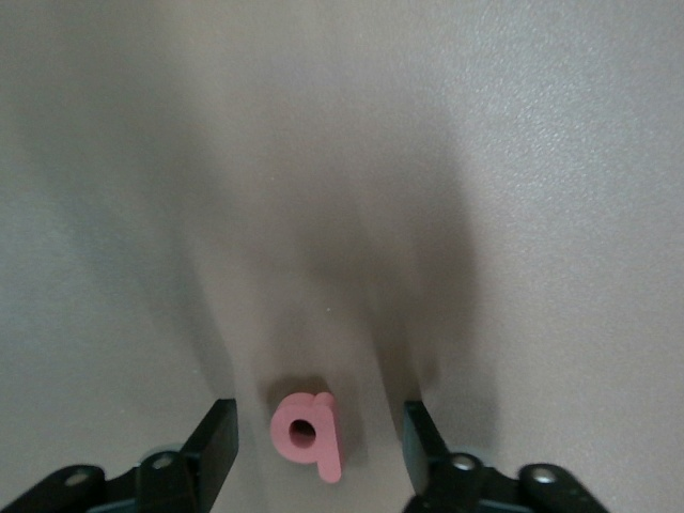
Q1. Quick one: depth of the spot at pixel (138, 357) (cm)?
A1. 16.1 centimeters

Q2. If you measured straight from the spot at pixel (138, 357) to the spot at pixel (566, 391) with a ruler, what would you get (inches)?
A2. 6.1 inches

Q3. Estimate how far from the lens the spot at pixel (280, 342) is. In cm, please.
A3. 14.9 centimeters

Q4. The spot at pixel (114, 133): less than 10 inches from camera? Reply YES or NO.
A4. YES

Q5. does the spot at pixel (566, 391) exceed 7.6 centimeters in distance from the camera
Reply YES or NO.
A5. YES

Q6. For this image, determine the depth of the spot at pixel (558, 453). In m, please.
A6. 0.140 meters

